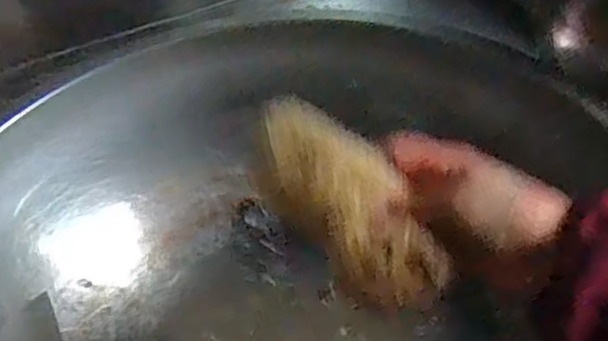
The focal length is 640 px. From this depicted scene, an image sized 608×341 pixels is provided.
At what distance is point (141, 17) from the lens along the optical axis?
49.27 inches

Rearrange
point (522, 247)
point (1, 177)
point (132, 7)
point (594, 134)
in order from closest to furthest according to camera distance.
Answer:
point (522, 247)
point (594, 134)
point (1, 177)
point (132, 7)

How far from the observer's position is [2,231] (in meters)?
0.811

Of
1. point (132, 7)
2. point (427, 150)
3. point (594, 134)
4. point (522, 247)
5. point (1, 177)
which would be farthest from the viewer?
point (132, 7)

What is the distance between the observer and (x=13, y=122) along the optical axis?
84.0 cm

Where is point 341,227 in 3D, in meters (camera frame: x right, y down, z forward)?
(0.021, 0.033, 0.370)

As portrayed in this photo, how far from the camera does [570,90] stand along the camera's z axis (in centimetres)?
77.1

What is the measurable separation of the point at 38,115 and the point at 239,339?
0.406m

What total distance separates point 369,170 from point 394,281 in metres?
0.066

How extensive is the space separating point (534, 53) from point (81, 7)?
0.817 meters

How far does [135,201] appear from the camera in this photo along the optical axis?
945mm

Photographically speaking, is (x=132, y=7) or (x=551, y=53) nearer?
(x=551, y=53)

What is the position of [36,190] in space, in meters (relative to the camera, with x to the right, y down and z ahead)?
(-0.358, 0.027, 0.860)

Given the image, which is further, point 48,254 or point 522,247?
point 48,254

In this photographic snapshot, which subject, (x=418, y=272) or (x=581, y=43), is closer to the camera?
(x=418, y=272)

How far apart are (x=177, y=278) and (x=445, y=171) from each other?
633 mm

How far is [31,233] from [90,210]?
95mm

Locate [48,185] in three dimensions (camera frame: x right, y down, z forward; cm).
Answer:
(-34.9, 2.0, 87.6)

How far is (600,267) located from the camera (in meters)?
0.317

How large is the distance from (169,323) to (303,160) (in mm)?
582

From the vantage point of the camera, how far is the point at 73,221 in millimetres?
892

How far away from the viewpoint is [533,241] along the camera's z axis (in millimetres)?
335

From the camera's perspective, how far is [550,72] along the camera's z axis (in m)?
0.798
